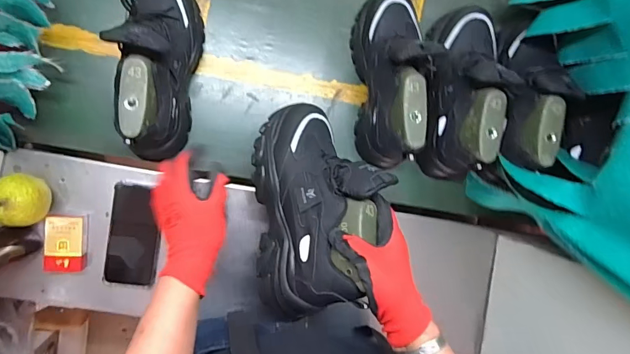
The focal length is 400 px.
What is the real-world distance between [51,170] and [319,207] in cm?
44.7

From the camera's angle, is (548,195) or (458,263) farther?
(458,263)

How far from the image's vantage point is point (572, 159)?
71.0 centimetres

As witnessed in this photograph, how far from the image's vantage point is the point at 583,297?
581 mm

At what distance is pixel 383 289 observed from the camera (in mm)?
444

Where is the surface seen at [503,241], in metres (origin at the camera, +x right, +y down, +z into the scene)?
(0.332, 0.112, 0.739)

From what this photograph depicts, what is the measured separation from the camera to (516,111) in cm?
67.4

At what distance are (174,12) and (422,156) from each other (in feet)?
1.627

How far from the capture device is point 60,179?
63.2 centimetres

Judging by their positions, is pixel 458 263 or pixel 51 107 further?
pixel 458 263

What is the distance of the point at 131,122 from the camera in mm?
537

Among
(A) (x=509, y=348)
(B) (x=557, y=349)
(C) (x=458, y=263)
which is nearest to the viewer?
(B) (x=557, y=349)

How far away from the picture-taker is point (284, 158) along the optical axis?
55.0cm

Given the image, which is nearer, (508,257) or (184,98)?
(184,98)

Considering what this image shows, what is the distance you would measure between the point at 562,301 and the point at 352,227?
34.7cm

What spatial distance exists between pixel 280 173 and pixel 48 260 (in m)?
0.401

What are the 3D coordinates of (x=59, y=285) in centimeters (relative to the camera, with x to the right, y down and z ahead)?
(-41.5, 17.5, 64.4)

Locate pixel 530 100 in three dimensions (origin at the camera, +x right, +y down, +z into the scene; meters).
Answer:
(0.344, -0.125, 0.656)

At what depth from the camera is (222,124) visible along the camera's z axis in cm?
70.3

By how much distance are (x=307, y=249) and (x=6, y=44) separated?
0.517 m

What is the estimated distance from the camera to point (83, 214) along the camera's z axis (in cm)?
64.7

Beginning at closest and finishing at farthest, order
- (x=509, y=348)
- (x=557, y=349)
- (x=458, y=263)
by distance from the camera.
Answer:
1. (x=557, y=349)
2. (x=509, y=348)
3. (x=458, y=263)

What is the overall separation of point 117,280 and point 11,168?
0.245 m
